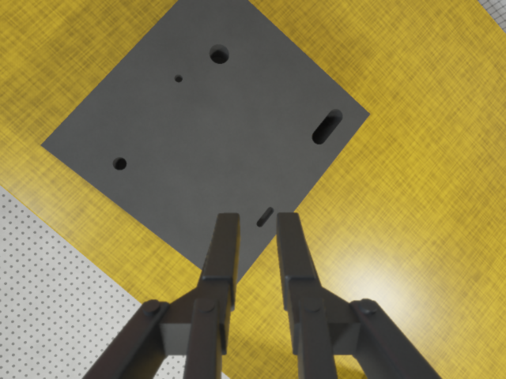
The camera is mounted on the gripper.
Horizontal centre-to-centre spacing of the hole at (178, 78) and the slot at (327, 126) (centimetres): 14
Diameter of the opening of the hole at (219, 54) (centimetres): 2
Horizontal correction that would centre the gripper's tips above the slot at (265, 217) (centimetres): 3
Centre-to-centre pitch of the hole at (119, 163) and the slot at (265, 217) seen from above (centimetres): 13
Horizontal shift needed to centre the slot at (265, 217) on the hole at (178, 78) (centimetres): 14
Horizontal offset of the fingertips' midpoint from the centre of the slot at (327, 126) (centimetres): 12
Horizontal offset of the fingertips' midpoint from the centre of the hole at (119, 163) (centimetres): 10
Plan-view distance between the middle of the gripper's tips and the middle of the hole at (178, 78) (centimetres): 13
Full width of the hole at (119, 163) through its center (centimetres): 1
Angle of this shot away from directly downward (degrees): 10
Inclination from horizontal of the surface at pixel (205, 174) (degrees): 0
